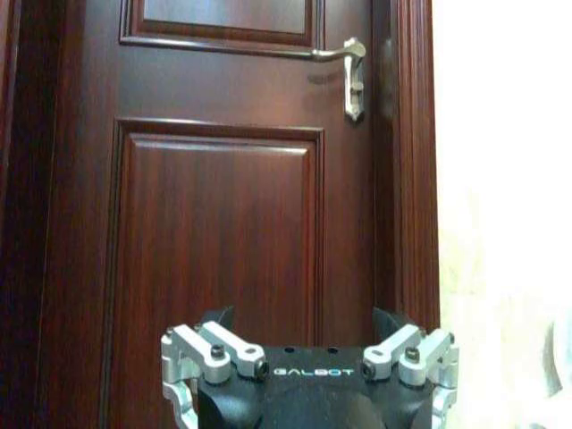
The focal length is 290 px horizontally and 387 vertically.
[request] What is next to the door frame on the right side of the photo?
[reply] A bright, pale wall is next to the door frame.
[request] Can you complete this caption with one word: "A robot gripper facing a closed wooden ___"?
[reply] Door
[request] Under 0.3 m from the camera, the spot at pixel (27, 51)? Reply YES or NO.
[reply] NO.
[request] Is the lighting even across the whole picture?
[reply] No, the right side is very bright and washed out while the left side is much darker.
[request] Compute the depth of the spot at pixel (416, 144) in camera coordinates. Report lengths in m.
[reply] 0.544
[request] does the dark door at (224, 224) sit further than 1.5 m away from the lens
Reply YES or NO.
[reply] NO.
